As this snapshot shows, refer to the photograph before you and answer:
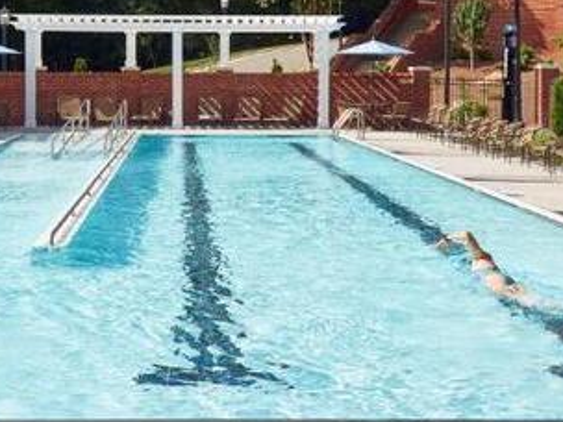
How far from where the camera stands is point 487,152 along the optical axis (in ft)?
88.9

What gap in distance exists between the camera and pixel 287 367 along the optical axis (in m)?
8.70

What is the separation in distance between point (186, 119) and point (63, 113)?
5074 mm

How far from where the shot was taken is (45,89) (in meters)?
38.4

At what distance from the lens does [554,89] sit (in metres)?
26.6

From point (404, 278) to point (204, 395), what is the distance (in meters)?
4.53

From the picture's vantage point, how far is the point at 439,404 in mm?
7923

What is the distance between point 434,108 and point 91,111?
10060 mm

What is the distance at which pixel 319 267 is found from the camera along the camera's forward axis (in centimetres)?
1270

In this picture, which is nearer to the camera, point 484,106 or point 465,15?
point 484,106

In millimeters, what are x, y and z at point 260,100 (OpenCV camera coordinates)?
(-658, -3367, 39389)

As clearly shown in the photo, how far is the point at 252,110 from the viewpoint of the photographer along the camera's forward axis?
39.3 metres

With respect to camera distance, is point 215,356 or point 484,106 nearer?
point 215,356

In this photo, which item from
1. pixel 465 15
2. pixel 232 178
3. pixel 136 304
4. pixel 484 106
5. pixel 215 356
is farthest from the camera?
pixel 465 15

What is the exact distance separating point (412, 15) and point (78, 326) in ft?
136

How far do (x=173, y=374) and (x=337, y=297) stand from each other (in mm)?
3005

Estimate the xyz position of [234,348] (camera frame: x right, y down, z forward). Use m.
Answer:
(-0.34, 0.98, 9.20)

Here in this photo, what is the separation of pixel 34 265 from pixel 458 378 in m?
5.39

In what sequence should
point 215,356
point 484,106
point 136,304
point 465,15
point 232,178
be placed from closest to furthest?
point 215,356 → point 136,304 → point 232,178 → point 484,106 → point 465,15

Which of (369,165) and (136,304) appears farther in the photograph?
(369,165)

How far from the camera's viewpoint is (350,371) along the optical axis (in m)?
8.67

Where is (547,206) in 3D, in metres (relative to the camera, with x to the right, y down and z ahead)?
(3.34, -0.07, 16.60)

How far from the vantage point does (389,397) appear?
8086 mm
